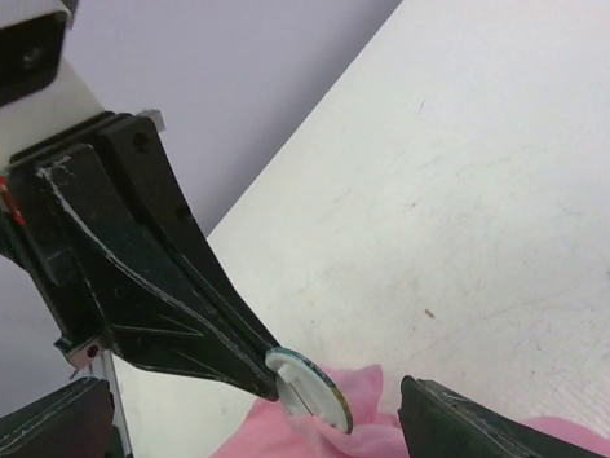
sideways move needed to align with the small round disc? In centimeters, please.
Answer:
Right 2.1 cm.
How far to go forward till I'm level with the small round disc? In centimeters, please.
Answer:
1.6 cm.
